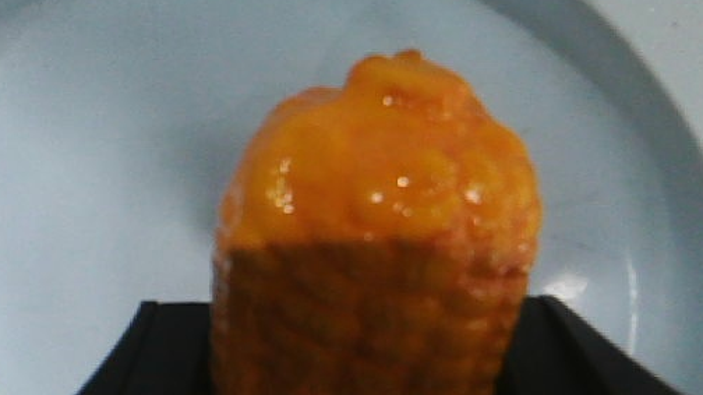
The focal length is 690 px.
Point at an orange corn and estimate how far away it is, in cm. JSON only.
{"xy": [377, 246], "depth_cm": 8.1}
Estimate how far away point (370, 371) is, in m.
0.09
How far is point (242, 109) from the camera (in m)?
0.14
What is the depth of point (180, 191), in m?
0.15
